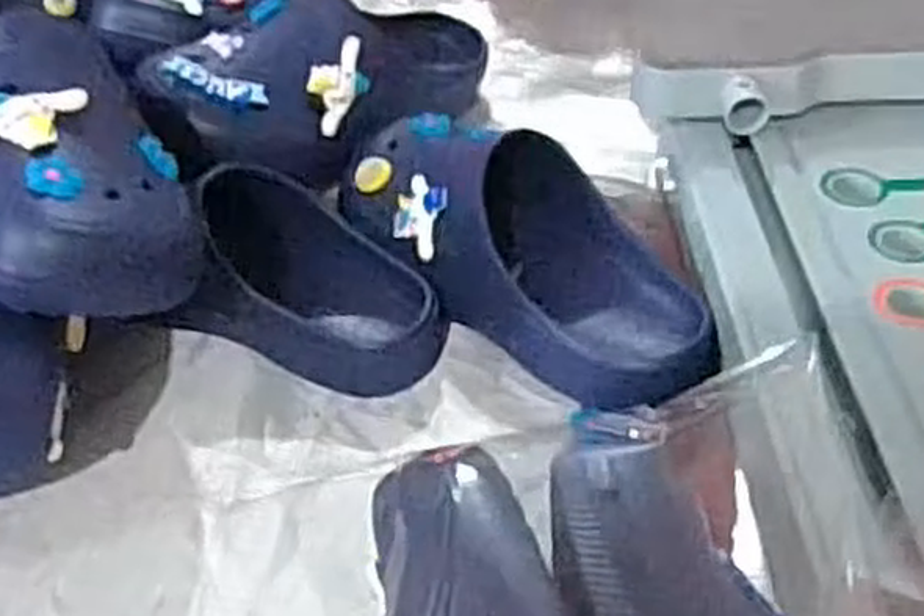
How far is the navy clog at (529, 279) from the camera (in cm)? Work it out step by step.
Opposite edges: (391, 123), (675, 394)
Physical size ≈ 23.2 cm
Size in the image = √((675 - 391)² + (394 - 123)²) = 393 px
Focal length ≈ 1210 px
Distance from the camera = focal length · physical size / size in the image = 1210 · 23.2 / 393 = 71.4 cm
